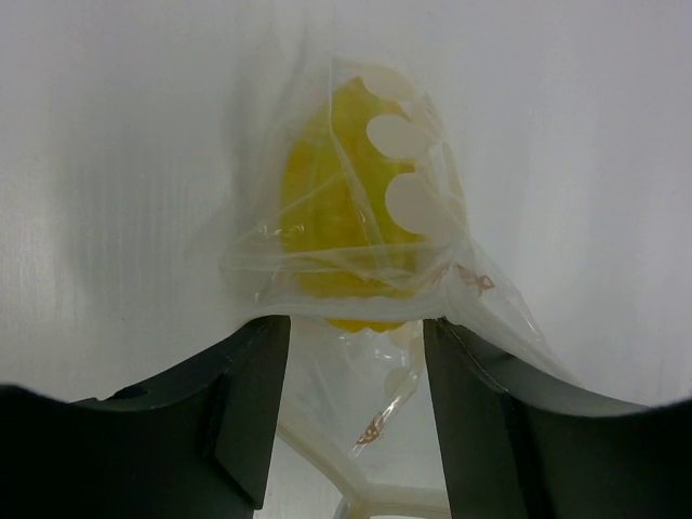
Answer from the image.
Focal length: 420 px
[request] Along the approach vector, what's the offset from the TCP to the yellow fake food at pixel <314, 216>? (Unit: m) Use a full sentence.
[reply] Moving straight along its axis, the tool tip reaches the level of the yellow fake food at pixel <314, 216> after 0.023 meters.
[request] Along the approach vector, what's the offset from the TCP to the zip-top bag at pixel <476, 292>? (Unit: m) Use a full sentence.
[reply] Moving straight along its axis, the tool tip reaches the level of the zip-top bag at pixel <476, 292> after 0.054 meters.
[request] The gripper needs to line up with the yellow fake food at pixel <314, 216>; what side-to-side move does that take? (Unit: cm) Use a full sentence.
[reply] With respect to the gripper tips, the lateral displacement of the yellow fake food at pixel <314, 216> is 1.4 centimeters left.
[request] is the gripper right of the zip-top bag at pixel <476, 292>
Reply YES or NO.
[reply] NO
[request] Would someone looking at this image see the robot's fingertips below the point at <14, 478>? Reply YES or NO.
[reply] NO.
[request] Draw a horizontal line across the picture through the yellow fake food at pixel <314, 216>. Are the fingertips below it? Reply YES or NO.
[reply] YES.
